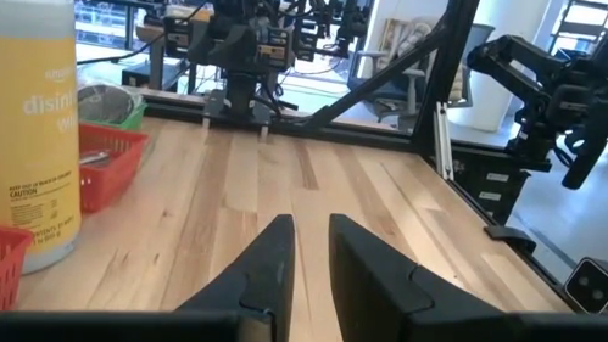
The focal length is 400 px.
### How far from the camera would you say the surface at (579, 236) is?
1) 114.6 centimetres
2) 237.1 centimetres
2)

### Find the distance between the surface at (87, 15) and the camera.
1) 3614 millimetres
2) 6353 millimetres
1)

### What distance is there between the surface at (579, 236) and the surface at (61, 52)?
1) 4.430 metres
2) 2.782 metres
2)

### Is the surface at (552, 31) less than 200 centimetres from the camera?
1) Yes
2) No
2)

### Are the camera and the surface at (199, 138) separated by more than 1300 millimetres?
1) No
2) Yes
1)

